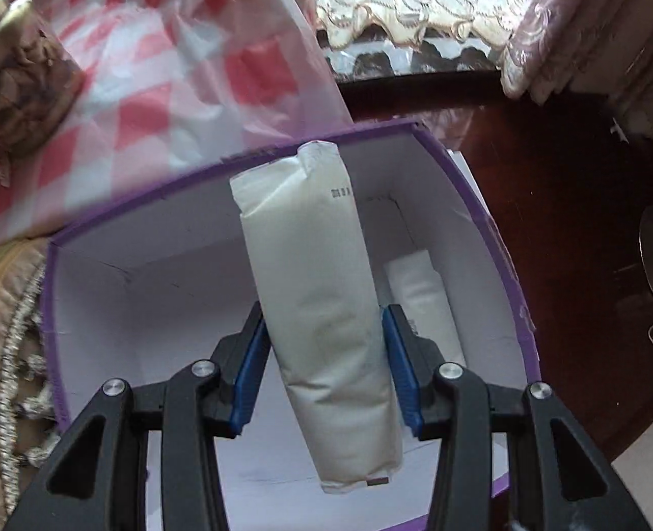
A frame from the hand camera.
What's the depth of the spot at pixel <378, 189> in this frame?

roughly 257 mm

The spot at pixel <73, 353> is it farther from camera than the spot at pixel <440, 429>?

yes

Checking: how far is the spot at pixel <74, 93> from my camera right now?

roughly 214 mm

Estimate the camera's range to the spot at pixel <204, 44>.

roughly 201 mm

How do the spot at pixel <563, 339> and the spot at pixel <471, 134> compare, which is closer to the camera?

the spot at pixel <563, 339>

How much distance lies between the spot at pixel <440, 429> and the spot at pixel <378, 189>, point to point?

roughly 217 mm

